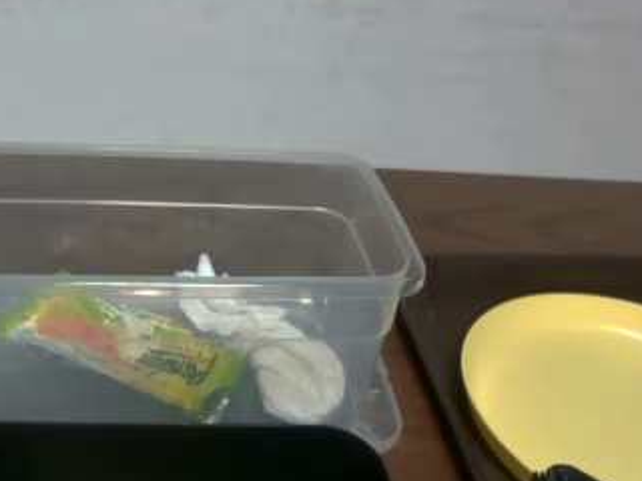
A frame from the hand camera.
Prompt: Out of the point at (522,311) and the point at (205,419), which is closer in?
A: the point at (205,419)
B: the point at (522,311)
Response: A

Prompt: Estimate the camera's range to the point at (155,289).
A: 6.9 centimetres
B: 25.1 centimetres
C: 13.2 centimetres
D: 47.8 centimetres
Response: B

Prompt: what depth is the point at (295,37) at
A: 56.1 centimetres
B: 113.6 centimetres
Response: A

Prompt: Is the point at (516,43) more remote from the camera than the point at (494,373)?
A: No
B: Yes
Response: B

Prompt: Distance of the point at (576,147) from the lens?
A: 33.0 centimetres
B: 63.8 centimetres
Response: B

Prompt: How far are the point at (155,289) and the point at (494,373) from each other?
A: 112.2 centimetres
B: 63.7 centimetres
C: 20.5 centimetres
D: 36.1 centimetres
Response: C

